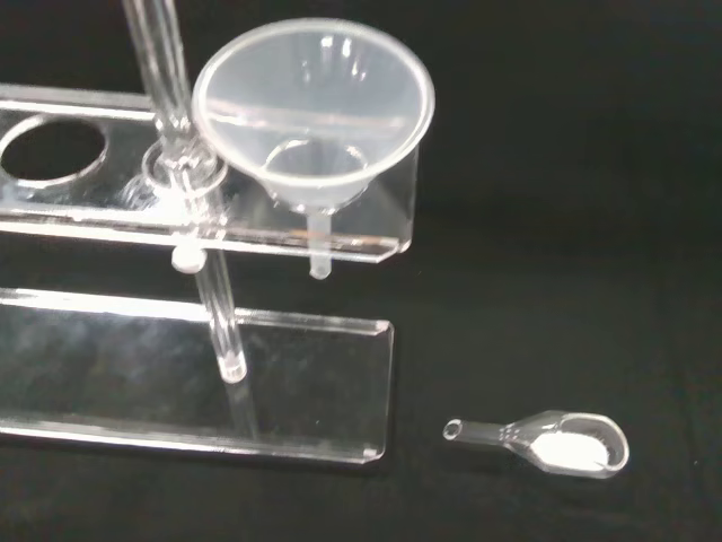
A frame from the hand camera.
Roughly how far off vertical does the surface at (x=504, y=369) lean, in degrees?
90

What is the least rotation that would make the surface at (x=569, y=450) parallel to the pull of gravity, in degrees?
77

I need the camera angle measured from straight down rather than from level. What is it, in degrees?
37

